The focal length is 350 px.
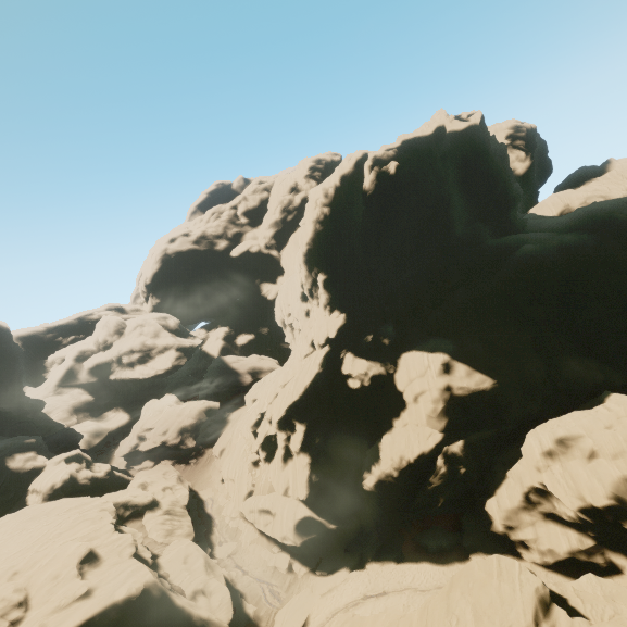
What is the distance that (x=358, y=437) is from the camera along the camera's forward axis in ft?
131

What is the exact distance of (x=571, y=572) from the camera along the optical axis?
27.9 meters

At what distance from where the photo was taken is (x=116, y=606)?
2816cm

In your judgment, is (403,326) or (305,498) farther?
(403,326)

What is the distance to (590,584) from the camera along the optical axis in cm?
1938

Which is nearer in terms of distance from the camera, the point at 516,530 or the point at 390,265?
the point at 516,530

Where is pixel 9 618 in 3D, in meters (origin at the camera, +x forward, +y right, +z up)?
(26.06, -22.07, -22.19)

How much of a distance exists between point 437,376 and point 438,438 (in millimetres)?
6185

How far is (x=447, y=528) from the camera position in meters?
36.1

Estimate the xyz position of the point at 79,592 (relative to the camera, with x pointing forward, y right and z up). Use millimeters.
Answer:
(28473, -18597, -22283)

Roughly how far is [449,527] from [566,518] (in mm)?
12093

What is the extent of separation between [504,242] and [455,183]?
10512mm

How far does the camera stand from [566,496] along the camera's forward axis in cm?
2494

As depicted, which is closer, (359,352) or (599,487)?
(599,487)

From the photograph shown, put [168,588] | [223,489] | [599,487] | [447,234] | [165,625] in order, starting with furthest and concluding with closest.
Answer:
[223,489]
[447,234]
[168,588]
[165,625]
[599,487]

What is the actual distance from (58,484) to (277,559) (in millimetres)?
29816

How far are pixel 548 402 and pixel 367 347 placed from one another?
19649 millimetres

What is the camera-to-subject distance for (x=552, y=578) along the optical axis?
2811cm

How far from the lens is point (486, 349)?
38281 mm

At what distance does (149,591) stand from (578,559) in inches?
1380

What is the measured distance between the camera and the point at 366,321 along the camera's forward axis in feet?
147

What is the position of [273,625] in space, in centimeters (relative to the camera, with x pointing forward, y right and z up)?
(3306, -370, -2923)

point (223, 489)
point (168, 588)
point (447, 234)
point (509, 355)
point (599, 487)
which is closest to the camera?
point (599, 487)
